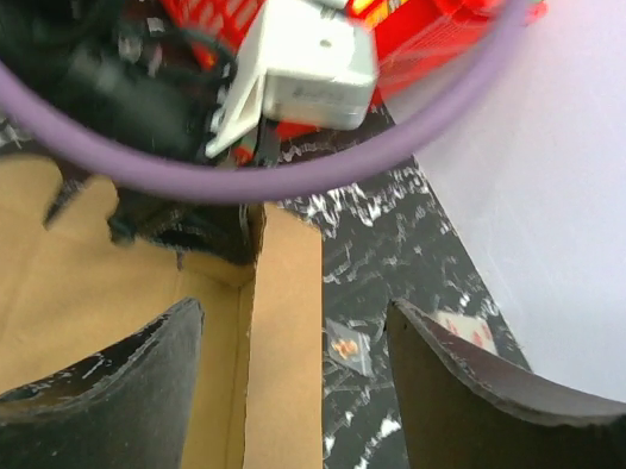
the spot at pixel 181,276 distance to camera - 34.5 cm
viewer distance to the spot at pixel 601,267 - 60.8 cm
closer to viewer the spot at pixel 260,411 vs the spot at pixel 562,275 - the spot at pixel 260,411
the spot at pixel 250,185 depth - 9.5 cm
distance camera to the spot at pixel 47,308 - 27.1 cm
